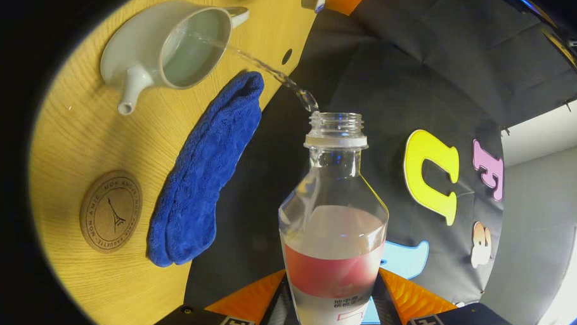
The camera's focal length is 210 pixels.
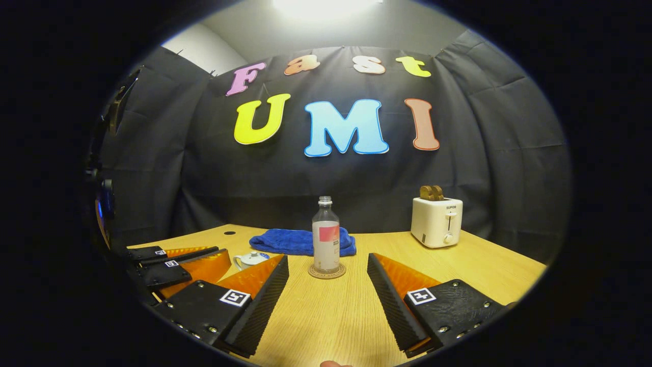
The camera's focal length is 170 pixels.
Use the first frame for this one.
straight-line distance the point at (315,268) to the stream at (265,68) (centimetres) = 43.7
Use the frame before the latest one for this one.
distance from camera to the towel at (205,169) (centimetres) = 26.9
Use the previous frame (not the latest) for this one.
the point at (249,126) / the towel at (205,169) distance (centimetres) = 15.6
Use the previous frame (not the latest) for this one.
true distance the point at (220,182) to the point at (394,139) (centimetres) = 50.2
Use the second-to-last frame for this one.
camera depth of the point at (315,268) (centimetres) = 8.6
